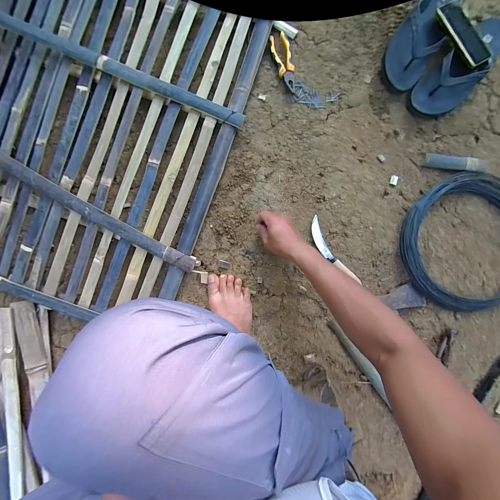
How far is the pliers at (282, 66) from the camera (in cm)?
57.6
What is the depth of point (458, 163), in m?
0.561
